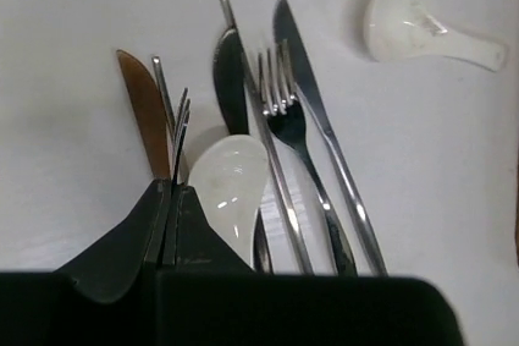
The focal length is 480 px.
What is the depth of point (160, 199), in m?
0.125
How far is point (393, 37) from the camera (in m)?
0.257
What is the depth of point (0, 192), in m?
0.208
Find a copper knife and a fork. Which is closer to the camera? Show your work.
Copper knife: pixel (142, 87), depth: about 22.2 cm
Fork: pixel (282, 110), depth: about 25.2 cm
Comparison: 22.2 < 25.2
Answer: copper knife
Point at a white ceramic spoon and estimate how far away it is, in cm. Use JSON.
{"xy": [228, 177], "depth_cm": 23.0}
